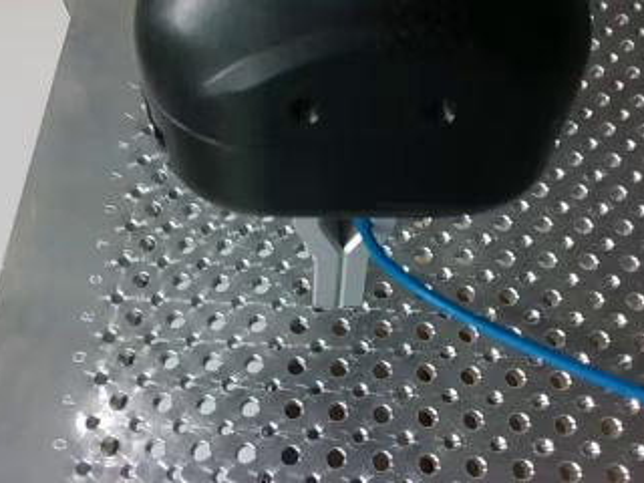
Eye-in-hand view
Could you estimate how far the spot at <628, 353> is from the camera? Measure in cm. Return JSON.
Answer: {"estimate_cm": 28.9}
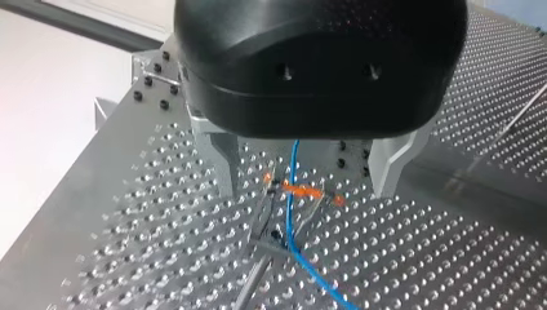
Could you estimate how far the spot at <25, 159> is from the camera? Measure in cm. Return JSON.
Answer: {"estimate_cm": 36.4}
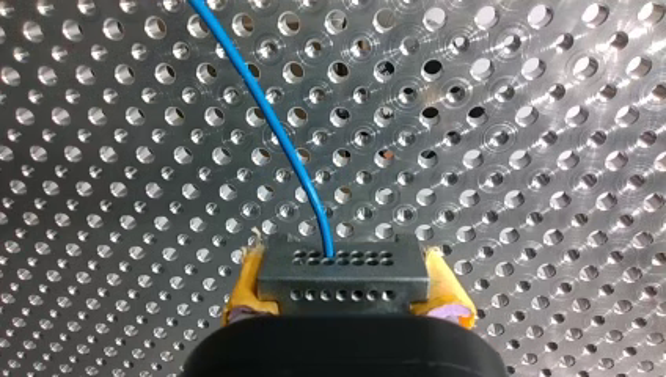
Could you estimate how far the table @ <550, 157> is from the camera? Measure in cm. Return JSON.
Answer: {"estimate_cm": 21.0}
